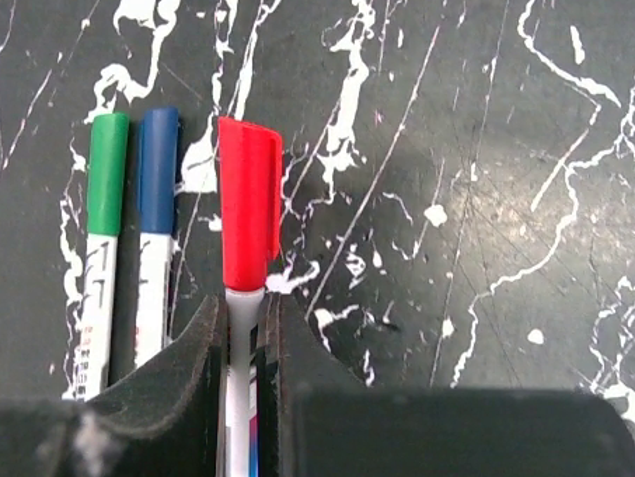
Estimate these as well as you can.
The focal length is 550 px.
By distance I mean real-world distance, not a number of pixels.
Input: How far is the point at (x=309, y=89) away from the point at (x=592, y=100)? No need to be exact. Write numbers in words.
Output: nine centimetres
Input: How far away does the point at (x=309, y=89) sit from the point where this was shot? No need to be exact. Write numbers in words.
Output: eighteen centimetres
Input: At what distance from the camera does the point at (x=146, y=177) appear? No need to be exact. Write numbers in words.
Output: eighteen centimetres
